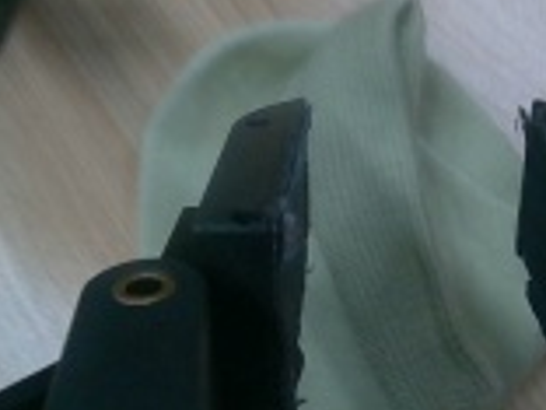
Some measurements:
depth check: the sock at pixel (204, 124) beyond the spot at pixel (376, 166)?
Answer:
yes
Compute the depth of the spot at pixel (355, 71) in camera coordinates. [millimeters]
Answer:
The depth is 112 millimeters.
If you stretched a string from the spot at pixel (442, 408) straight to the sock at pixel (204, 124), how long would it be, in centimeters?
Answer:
About 7.3 centimeters, straight-line.
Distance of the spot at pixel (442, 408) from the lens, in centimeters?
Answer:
It's 10.3 centimeters away.
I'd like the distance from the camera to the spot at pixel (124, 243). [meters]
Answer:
Maybe 0.149 meters.
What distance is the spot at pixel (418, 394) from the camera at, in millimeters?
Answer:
103 millimeters, roughly.
